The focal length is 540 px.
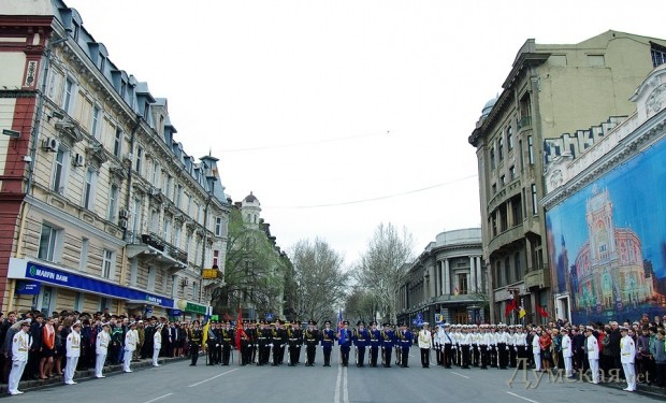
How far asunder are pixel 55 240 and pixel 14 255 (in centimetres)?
344

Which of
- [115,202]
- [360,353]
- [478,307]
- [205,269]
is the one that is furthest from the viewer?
[478,307]

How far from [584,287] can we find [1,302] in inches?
1077

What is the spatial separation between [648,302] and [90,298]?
84.3 ft

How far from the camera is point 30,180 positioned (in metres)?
21.2

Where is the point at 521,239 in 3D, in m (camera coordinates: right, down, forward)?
(14.02, 2.80, 40.28)

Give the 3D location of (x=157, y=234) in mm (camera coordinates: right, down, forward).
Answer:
(-12045, 2284, 37156)

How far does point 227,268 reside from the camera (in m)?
57.2

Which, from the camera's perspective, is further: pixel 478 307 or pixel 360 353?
pixel 478 307

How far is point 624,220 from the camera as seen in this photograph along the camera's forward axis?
24344mm

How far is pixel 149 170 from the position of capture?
36094 millimetres

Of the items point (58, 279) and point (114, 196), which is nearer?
point (58, 279)

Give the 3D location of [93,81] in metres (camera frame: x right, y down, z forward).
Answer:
(-11.67, -5.87, 26.45)

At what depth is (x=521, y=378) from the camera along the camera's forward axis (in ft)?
64.9

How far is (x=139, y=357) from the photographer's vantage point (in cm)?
2477

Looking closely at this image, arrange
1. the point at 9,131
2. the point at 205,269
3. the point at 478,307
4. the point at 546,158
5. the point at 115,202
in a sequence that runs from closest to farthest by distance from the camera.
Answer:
the point at 9,131
the point at 115,202
the point at 546,158
the point at 205,269
the point at 478,307

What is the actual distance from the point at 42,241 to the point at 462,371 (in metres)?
18.6

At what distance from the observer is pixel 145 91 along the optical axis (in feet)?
115

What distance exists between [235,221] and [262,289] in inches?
341

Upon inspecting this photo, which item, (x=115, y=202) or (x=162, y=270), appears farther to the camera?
(x=162, y=270)

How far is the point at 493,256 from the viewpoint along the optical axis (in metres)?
48.5

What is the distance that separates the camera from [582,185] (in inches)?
1168

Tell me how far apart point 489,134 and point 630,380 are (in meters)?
35.4
